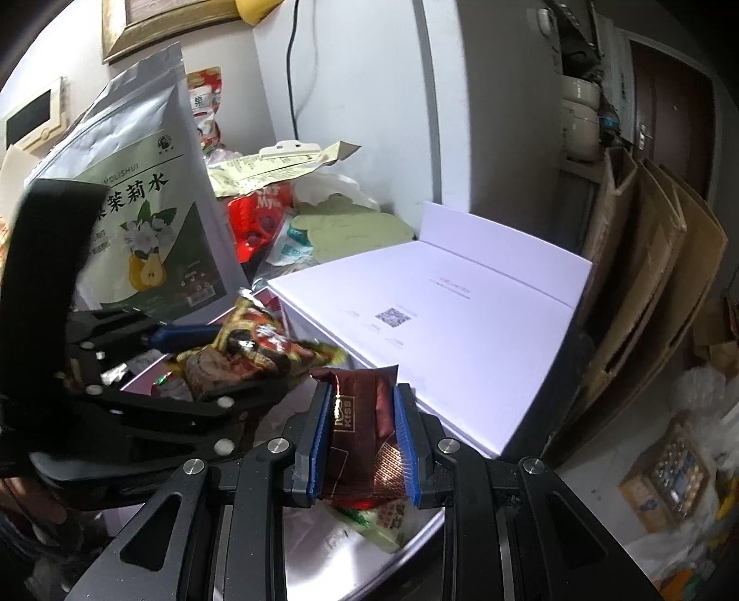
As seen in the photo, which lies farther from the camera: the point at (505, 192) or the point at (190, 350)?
The point at (505, 192)
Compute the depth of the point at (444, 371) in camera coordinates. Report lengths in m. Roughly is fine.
0.16 meters
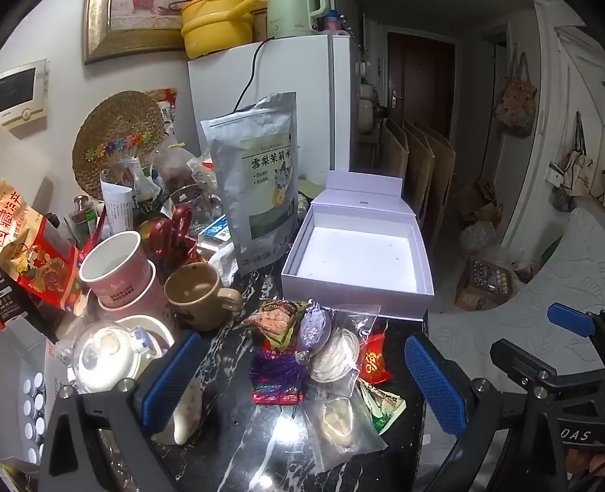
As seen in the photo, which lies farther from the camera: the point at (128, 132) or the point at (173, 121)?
The point at (173, 121)
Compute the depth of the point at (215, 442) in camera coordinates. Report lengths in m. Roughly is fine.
0.20 meters
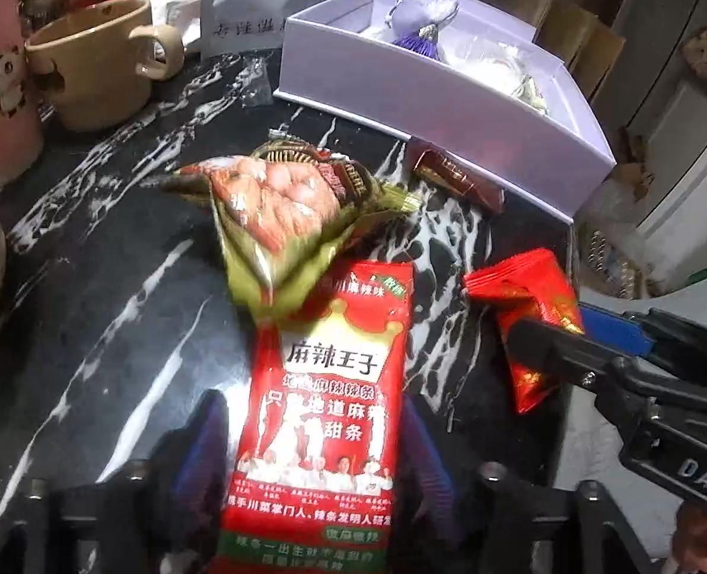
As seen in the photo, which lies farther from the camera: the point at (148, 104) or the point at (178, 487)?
The point at (148, 104)
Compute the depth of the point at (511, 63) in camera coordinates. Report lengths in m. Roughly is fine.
0.27 meters
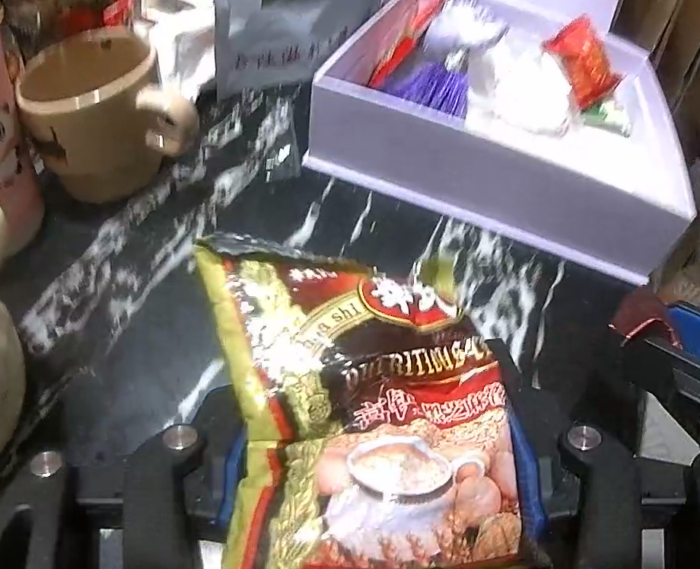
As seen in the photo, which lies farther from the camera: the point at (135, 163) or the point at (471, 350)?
The point at (135, 163)
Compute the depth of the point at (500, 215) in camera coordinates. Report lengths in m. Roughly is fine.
0.25 meters
